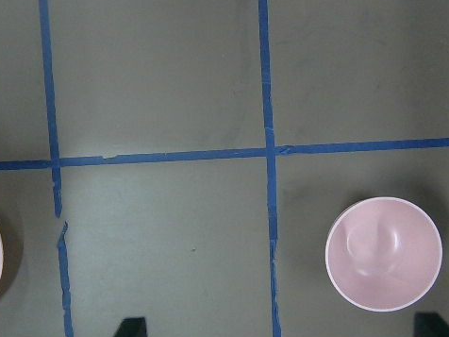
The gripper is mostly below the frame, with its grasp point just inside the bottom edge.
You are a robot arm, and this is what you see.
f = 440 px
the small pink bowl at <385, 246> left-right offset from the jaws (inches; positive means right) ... +5.7
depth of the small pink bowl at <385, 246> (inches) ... 19.7
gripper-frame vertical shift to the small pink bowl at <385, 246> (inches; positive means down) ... +2.7
